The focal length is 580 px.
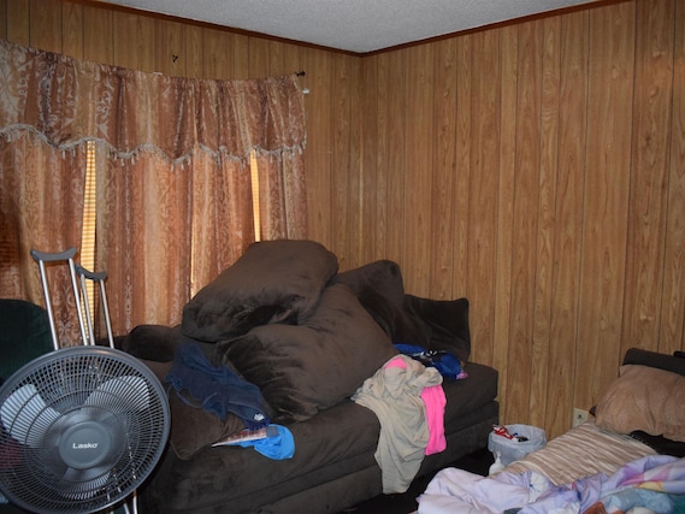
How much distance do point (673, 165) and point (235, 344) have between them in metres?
2.23

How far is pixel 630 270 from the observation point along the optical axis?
288cm

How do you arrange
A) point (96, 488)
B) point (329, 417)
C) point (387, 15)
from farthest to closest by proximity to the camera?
point (387, 15) → point (329, 417) → point (96, 488)

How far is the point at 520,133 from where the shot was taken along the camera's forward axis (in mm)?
3279

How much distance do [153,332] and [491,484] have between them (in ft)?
6.03

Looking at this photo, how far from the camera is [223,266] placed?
3470 mm

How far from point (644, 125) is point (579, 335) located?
110 centimetres

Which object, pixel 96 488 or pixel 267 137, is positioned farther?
pixel 267 137

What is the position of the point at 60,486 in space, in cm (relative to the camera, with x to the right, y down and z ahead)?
(-69, 56, 141)

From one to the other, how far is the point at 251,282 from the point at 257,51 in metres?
1.51

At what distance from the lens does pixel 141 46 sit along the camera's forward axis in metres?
3.10

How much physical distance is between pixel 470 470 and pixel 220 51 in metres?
2.78

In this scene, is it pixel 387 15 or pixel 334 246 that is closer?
pixel 387 15

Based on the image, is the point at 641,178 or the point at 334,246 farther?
the point at 334,246

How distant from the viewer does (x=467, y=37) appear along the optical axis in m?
3.50

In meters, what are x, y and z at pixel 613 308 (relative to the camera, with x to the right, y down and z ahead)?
(1.38, 0.26, 2.95)

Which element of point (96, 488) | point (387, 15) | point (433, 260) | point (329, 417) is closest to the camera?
point (96, 488)

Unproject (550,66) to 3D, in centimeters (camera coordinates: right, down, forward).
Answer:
(112, -103, 313)

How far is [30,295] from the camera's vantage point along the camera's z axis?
2.78 metres

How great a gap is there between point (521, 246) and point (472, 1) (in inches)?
52.5

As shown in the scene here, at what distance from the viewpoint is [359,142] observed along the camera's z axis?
420cm

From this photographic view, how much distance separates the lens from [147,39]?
10.2 ft

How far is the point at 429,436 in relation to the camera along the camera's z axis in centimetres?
282
